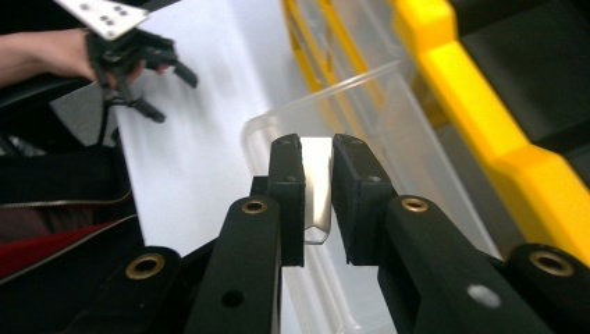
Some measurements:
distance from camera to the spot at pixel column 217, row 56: 52.0 centimeters.
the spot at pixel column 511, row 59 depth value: 12.1 centimeters.
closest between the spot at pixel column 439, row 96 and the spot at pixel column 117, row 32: The spot at pixel column 439, row 96.
